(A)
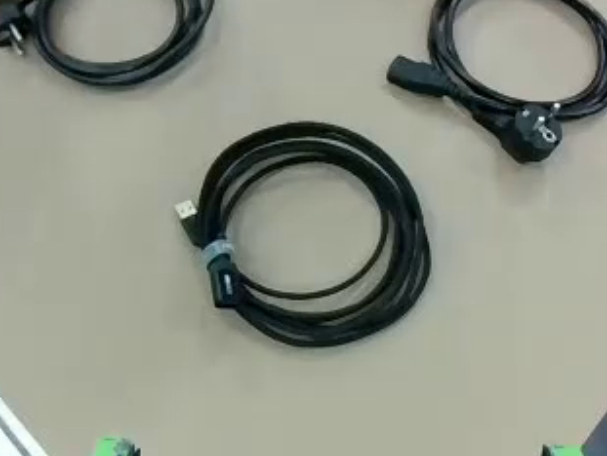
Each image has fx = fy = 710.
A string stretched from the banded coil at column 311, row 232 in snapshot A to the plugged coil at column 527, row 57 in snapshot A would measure 9.2 inches.
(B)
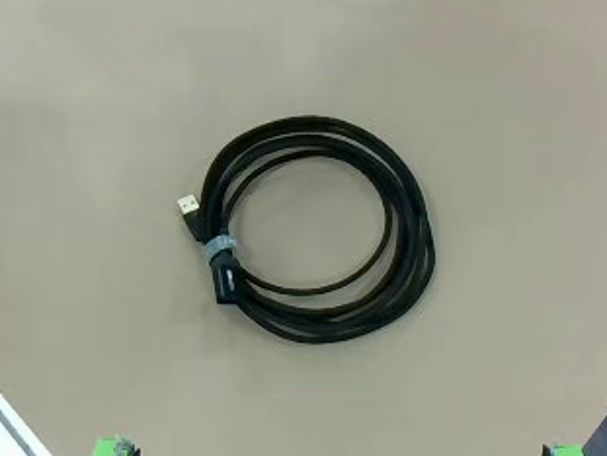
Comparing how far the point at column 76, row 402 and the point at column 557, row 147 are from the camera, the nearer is the point at column 76, row 402.
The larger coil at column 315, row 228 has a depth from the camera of 18.7 inches.
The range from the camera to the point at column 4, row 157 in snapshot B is 19.8 inches.
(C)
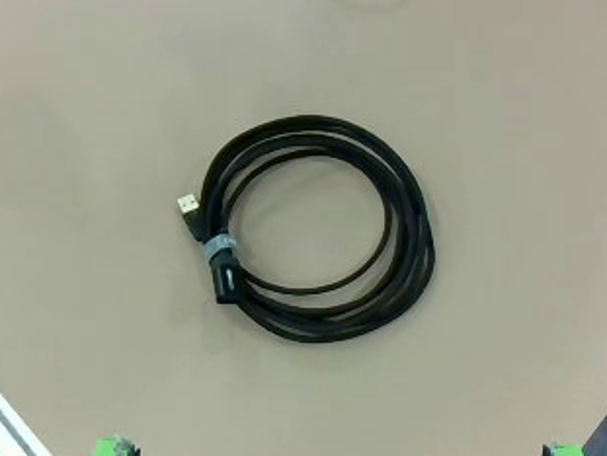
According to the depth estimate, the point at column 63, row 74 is 20.9 inches from the camera.
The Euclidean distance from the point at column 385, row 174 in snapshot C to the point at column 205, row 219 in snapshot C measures 4.9 inches.
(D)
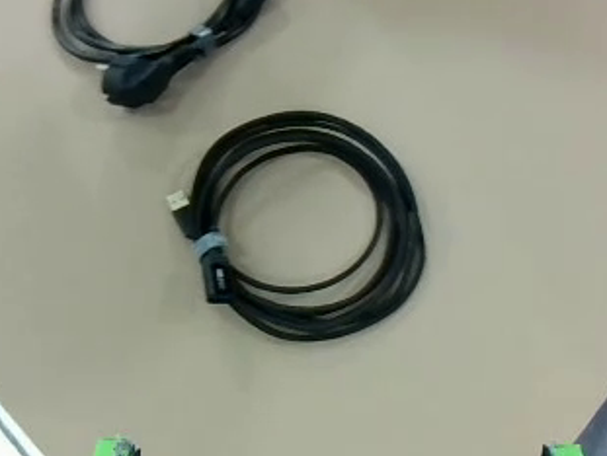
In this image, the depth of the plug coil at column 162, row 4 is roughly 21.4 inches.
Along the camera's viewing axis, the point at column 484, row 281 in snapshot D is 18.0 inches out.
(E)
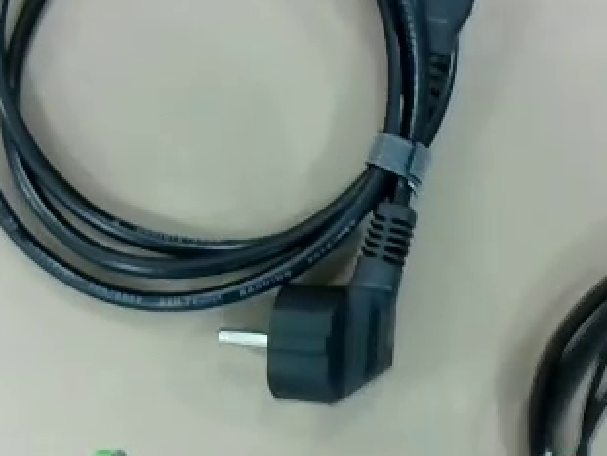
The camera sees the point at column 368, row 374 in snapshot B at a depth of 17.1 inches.
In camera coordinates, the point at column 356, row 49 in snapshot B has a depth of 21.0 inches.
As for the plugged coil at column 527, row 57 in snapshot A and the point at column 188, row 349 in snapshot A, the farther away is the plugged coil at column 527, row 57 in snapshot A.
